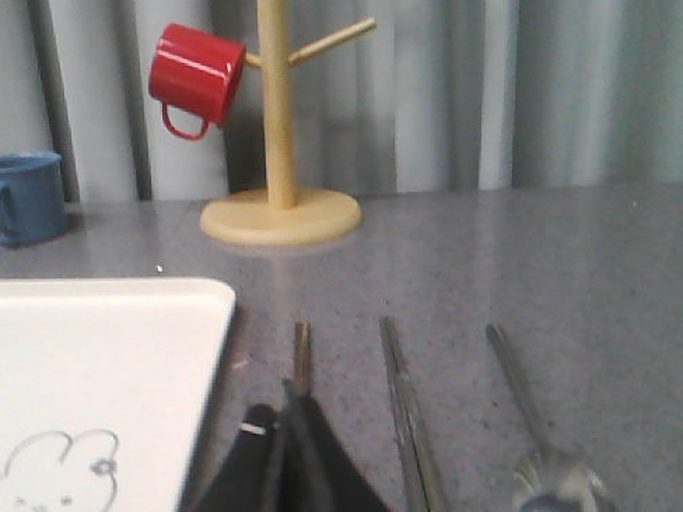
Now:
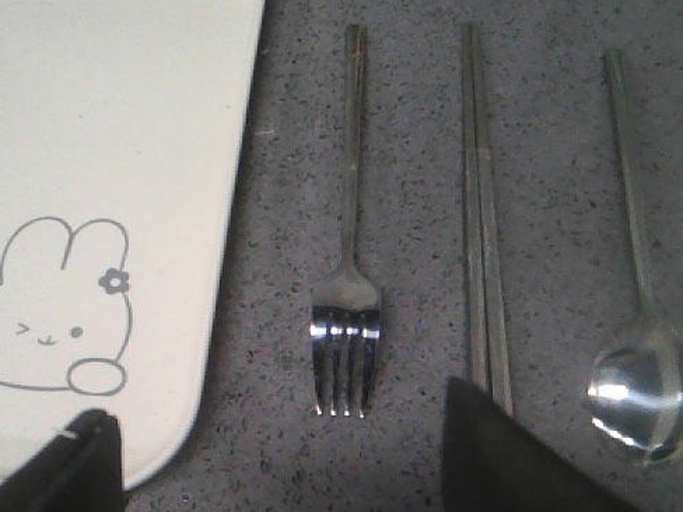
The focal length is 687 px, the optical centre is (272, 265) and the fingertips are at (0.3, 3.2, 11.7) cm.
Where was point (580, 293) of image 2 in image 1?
[496, 455]
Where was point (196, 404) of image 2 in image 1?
out of view
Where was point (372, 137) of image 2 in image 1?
[318, 377]
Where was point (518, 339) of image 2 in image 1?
[450, 486]
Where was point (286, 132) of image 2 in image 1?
[250, 378]
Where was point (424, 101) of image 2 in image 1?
[356, 356]
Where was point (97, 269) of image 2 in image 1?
[89, 460]
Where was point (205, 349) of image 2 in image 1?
[176, 505]
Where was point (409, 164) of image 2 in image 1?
[348, 389]
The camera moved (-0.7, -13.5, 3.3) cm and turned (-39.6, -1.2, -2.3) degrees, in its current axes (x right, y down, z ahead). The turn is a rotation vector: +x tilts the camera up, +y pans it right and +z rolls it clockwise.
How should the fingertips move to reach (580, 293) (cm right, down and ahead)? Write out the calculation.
In image 1: (496, 455)
Lens distortion: small
Without the rotation = (496, 455) rotated by (39.6, 1.2, 2.3) degrees = (527, -33)
Shift in y = -33 − 293 = -326 px
Pixels from centre = -33 − 265 = -298 px
Depth = (focal length × move down − pixels from centre × move ahead) / shift = (687 × (-13.5) − (-298) × 3.3) / (-326) = (-9274.5 − (-983.4)) / (-326) = -8291.1 / (-326) = 25.4 cm
Right of the camera = (x − centre x) × depth / focal length = (580 − 272) × 25.4 / 687 = 11.4 cm
Down from the camera = (y − centre y) × depth / focal length = (293 − 265) × 25.4 / 687 = 1.0 cm
Offset = (right, down, depth) − fingertips = (11.4, 1.0, 25.4) − (0.3, 3.2, 11.7) = (11.1, -2.2, 13.7) cm
Between the fingers? no
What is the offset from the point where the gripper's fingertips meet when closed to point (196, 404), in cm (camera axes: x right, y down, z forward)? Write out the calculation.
In image 1: out of view, so can't triangulate
Depth ≈ 22.3 cm
Right of the camera = (x − centre x) × depth / focal length = (196 − 272) × 22.3 / 687 = -2.5 cm
Down from the camera = (y − centre y) × depth / focal length = (404 − 265) × 22.3 / 687 = 4.5 cm
Offset = (right, down, depth) − fingertips = (-2.5, 4.5, 22.3) − (0.3, 3.2, 11.7) = (-2.8, 1.3, 10.6) cm
Between the fingers? no
